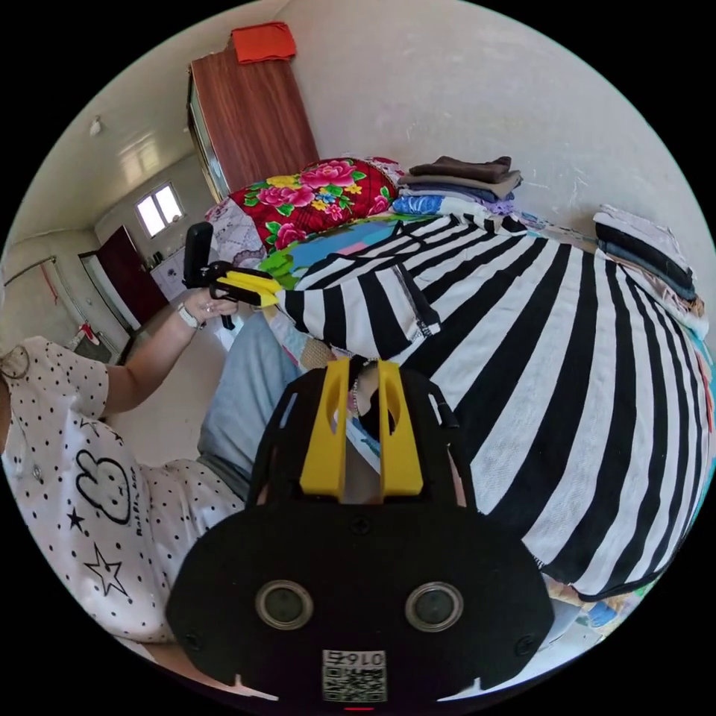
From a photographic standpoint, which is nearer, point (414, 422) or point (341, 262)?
point (414, 422)

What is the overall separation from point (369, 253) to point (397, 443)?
0.538 m

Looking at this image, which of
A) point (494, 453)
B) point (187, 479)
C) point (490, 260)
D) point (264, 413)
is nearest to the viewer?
point (494, 453)

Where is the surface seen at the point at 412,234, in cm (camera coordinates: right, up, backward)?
(15.7, 40.5, -56.7)

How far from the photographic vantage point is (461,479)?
6.2 centimetres

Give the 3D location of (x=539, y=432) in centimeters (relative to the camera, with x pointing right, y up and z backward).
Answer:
(16.3, -6.0, -14.5)

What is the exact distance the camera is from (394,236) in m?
0.581

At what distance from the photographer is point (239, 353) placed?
49.7cm

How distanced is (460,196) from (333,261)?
615 mm

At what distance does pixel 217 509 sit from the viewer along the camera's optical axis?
0.807 feet

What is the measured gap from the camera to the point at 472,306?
0.274 metres

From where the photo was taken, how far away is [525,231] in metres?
0.454

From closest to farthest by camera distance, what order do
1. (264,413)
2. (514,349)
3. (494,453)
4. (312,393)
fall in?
1. (312,393)
2. (494,453)
3. (514,349)
4. (264,413)

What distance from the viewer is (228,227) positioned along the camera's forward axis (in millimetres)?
704

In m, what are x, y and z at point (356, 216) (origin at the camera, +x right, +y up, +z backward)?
(-0.020, 0.698, -0.845)

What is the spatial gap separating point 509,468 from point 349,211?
1.057 meters

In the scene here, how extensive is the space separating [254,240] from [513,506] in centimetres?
97.3

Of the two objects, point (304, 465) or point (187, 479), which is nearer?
point (304, 465)

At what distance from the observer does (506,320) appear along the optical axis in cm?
24.2

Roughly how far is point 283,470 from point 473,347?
0.773 ft

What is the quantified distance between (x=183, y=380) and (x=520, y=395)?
2231 mm

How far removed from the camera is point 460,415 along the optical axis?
0.183 metres

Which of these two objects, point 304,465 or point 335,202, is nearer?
point 304,465
